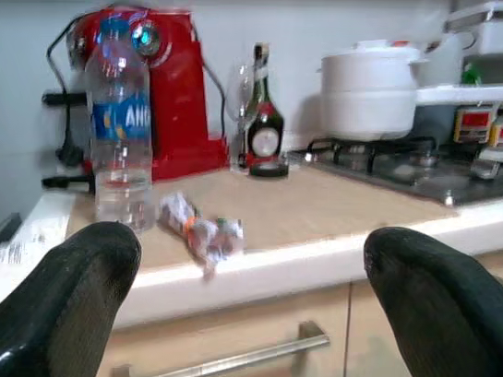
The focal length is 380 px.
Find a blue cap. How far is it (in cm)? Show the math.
Position in the image: (112, 25)
Opposite edges: (100, 26), (128, 26)
Size in pixels = 128 - 100 = 28 px
True size ≈ 4.2 cm
Distance from the camera = focal length · true size / size in pixels = 380 · 4.2 / 28 = 57.0 cm
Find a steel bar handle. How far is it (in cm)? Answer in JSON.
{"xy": [311, 335], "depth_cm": 38.0}
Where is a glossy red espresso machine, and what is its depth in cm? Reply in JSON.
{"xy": [165, 39], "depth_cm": 58.7}
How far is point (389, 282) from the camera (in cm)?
9.0
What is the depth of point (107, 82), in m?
0.362
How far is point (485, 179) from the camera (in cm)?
51.5
